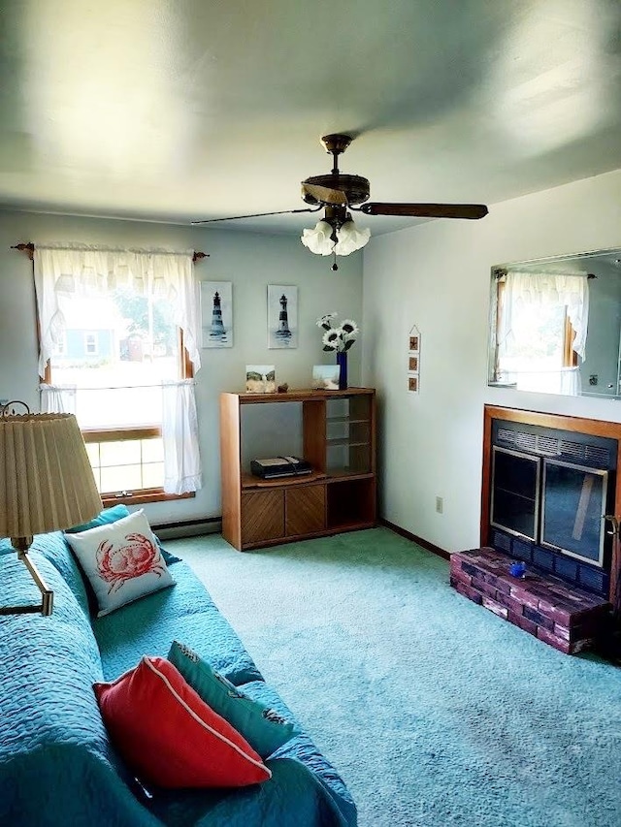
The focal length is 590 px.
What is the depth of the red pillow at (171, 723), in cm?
131.0
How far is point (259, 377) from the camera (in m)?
4.711
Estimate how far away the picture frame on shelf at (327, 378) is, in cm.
492.6
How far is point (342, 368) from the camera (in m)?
4.941
